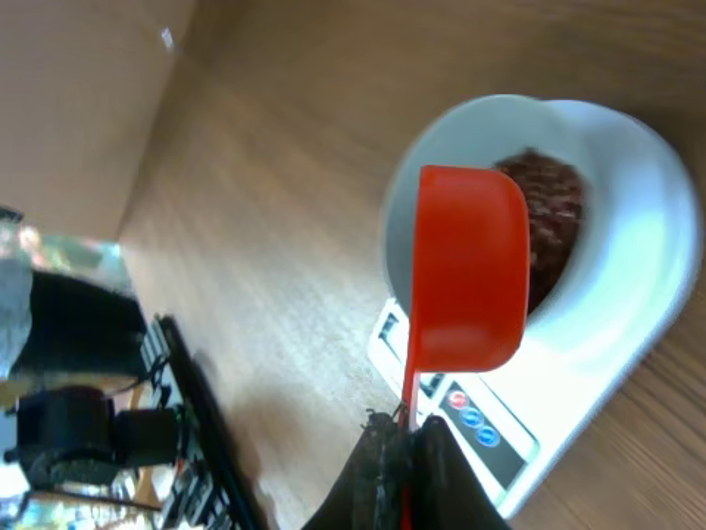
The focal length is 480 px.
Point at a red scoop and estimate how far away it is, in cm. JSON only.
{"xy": [468, 280], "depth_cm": 10.1}
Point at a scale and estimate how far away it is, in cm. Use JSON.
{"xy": [487, 427], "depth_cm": 27.7}
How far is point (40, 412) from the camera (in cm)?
43.4
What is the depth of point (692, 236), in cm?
22.0
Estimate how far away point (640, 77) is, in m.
0.268
